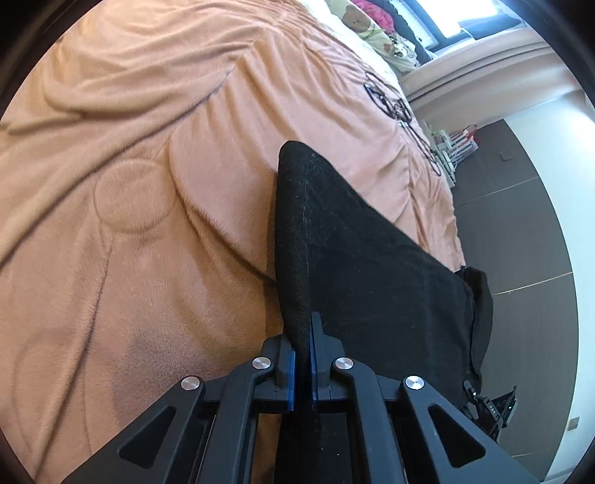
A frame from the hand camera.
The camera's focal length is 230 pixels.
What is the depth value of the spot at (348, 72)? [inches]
about 15.1 inches
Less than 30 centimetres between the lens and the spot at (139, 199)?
yes
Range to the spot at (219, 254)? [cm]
about 13.9 centimetres
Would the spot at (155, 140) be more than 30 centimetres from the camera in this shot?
no
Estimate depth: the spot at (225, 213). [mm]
about 148 millimetres
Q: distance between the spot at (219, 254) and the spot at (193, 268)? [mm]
about 20 millimetres
